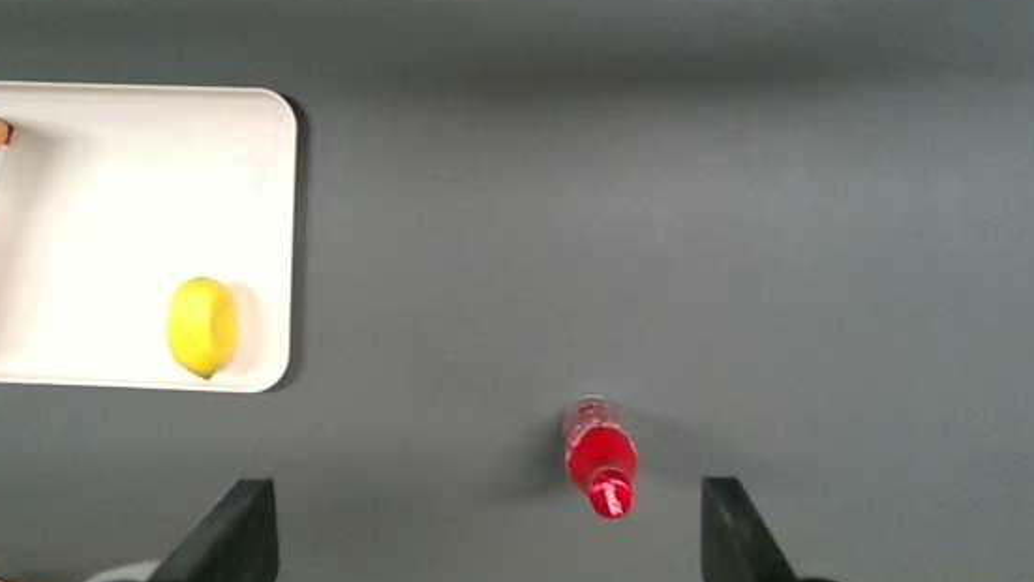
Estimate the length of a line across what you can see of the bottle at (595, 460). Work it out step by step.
Physical span: about 5.0 cm
Edge pixels: (568, 474), (632, 442)
Apparent span = sqrt((632 - 568)^2 + (474 - 442)^2) = 72 px
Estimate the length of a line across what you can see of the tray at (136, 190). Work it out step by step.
Physical span: about 26.8 cm
Edge pixels: (99, 386), (108, 87)
Apparent span = sqrt((108 - 99)^2 + (386 - 87)^2) = 299 px
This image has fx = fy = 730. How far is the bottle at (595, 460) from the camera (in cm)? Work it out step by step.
Distance from the camera = focal length * physical span / apparent span = 730 * 5.0 / 72 = 50.7 cm
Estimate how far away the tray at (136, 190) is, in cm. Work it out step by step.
Distance from the camera = focal length * physical span / apparent span = 730 * 26.8 / 299 = 65.4 cm
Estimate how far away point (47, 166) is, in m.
0.645
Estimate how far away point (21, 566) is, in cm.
63.8
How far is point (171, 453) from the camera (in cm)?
63.8
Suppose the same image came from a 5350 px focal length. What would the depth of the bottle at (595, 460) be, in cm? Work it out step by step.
Distance from the camera = focal length * physical span / apparent span = 5350 * 5.0 / 72 = 371.5 cm
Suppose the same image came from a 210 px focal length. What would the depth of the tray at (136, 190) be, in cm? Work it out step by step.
Distance from the camera = focal length * physical span / apparent span = 210 * 26.8 / 299 = 18.8 cm
